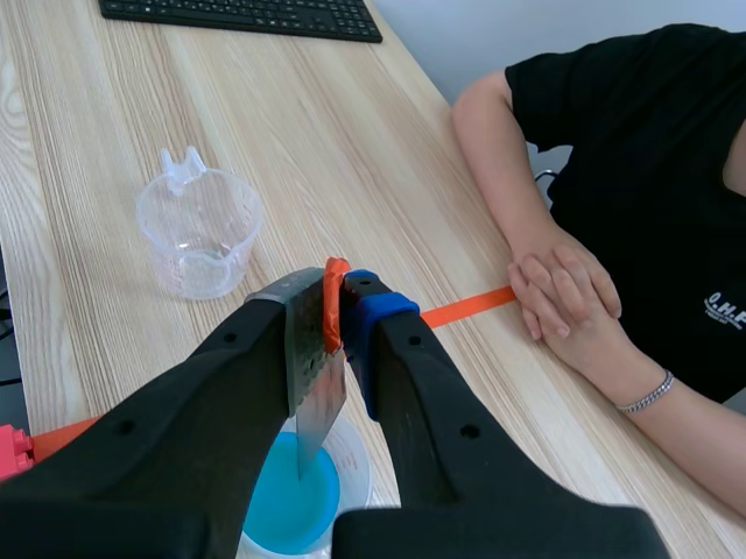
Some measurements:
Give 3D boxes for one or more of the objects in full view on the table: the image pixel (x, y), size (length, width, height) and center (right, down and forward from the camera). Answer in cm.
clear plastic measuring cup: [202, 225], [10.3, 9.1, 8.5], [-14.8, -3.7, 39.6] cm

